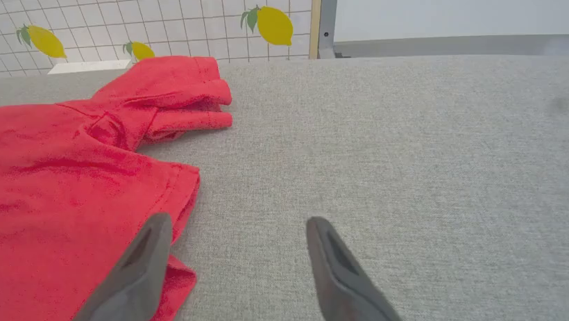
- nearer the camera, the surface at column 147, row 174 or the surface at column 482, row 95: The surface at column 147, row 174.
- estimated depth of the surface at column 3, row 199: 0.173 m.
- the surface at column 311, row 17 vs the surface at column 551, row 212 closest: The surface at column 551, row 212.
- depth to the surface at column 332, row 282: 0.082 m.
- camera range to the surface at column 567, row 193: 0.223 m.
